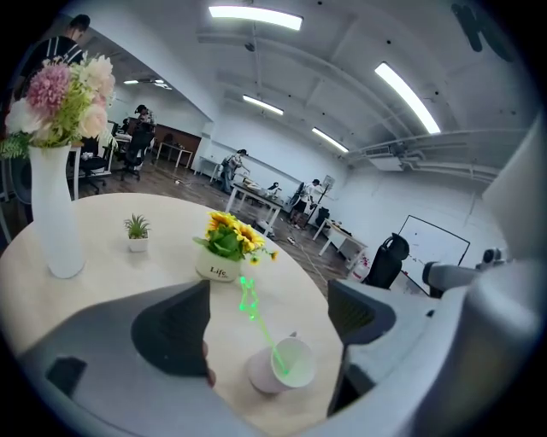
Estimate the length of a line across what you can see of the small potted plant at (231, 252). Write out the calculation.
Physical size ~ 16.8 cm
Opposite edges: (214, 279), (249, 226)
Size in pixels = sqrt((249 - 214)**2 + (279 - 226)**2) = 64 px
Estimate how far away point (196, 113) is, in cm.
351.0
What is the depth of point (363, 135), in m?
2.738
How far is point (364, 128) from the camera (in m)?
2.485
